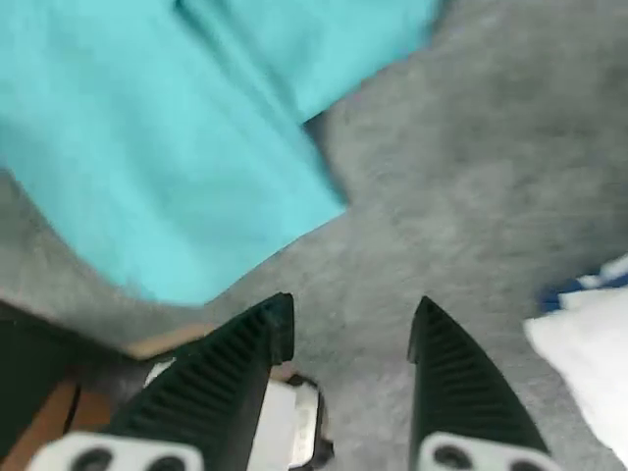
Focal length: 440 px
Q: I need the actual distance from the spot at (383, 107) to the white shirt @ (589, 335), not the on-screen one. Answer in cm.
A: 12.6 cm.
Q: Distance of the spot at (509, 353) from the lens (cm)?
A: 23.9 cm.
Q: How far would I have to move to get from the spot at (93, 149) to the spot at (130, 326) in a straight line (cm)?
A: 10.2 cm.
Q: Can you tell me which is farther away, the white shirt @ (589, 335) or the spot at (176, 273)?
A: The spot at (176, 273).
